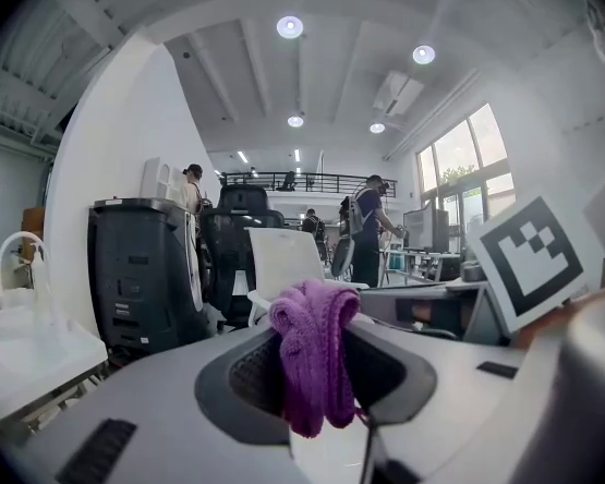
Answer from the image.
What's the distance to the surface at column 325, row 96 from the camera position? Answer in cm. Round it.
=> about 397cm
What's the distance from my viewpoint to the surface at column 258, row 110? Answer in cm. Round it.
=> about 443cm
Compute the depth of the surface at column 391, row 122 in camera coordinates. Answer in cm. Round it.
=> about 397cm
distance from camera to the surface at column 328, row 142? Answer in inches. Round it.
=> about 207in
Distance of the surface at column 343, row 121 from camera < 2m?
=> nope
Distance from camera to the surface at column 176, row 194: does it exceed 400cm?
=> nope
